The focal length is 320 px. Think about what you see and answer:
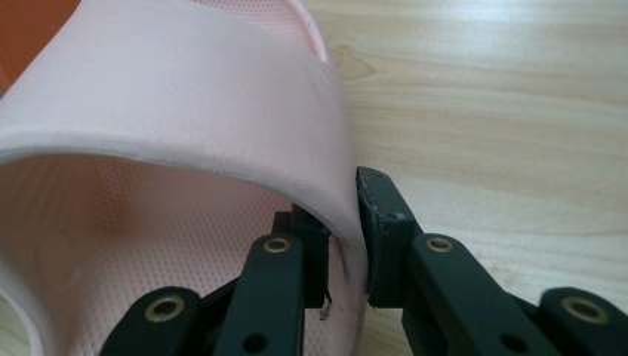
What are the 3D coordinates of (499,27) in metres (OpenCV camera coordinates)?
(0.102, -0.082, 0.175)

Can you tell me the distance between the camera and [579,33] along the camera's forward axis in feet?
0.535

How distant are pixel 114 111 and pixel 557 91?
7.25 inches

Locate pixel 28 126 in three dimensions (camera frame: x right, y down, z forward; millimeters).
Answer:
(-55, -10, 62)

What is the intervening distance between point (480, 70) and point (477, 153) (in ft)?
0.159

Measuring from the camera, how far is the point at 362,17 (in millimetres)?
199

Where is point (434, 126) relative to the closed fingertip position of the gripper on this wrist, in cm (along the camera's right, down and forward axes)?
(5.2, -3.2, 4.9)

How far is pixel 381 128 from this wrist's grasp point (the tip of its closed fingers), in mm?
69

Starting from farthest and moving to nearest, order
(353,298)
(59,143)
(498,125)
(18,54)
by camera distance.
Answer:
1. (498,125)
2. (18,54)
3. (353,298)
4. (59,143)

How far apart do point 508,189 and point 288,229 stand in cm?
11.0

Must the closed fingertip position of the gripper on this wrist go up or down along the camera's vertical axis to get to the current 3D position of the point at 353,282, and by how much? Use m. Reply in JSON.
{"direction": "down", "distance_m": 0.021}

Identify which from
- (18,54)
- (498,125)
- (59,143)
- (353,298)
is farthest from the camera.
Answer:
(498,125)

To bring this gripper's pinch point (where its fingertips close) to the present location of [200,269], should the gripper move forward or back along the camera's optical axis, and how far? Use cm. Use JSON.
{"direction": "forward", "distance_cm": 3.5}

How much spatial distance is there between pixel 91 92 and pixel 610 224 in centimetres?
18.1

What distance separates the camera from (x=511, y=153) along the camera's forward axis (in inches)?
5.82

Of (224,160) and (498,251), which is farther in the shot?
(498,251)

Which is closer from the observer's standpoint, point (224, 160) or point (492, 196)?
point (224, 160)

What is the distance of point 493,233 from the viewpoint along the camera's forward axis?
0.137 metres

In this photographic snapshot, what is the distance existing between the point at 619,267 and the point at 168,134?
0.536 ft

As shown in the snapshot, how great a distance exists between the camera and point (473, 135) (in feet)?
0.509

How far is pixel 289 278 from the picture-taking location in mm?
62

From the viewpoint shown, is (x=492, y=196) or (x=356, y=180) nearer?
(x=356, y=180)

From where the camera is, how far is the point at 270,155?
71mm

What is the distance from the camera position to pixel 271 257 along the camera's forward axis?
0.068 metres

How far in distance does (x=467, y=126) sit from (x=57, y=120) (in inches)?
6.23

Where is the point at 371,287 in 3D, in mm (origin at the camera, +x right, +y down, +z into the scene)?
(14, 27, 81)

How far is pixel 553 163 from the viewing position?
142 millimetres
